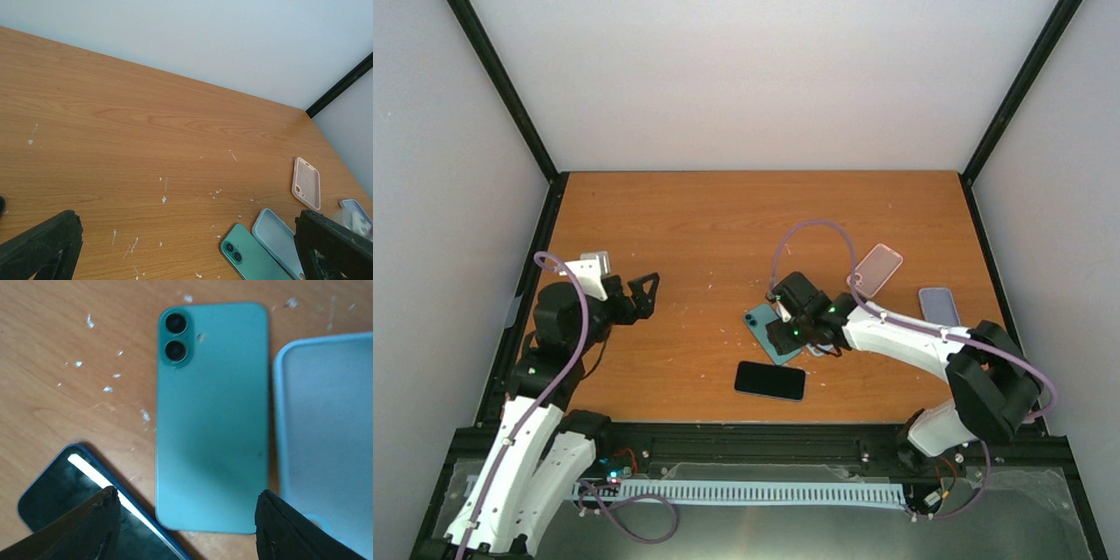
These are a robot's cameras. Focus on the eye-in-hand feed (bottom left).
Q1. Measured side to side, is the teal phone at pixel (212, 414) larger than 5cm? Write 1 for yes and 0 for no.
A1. 1

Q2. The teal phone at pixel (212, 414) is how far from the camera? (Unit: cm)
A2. Roughly 14.9cm.

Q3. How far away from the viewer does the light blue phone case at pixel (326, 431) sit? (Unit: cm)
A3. Close to 14.1cm.

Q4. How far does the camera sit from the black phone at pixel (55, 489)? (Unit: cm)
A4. Estimated at 16.0cm.

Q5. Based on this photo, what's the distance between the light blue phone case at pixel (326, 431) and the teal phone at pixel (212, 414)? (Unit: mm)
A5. I'd say 71mm.

